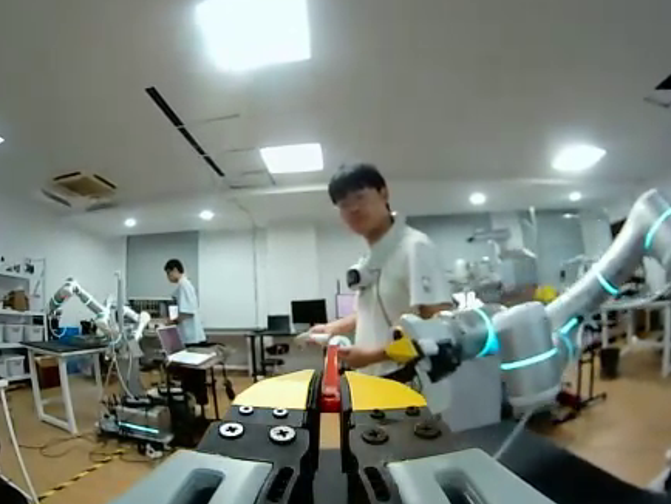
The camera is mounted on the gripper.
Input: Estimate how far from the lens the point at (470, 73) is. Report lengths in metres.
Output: Around 2.00 m.
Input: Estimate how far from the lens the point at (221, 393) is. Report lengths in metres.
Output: Around 3.55 m.
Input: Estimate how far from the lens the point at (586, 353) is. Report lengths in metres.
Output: Around 3.34 m.
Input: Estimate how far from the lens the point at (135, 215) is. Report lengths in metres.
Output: Around 4.17 m.
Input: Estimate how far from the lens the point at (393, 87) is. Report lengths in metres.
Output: Around 2.19 m.
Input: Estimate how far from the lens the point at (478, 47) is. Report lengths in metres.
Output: Around 1.71 m.
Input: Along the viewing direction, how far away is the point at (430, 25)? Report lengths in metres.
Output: About 1.55 m from the camera.
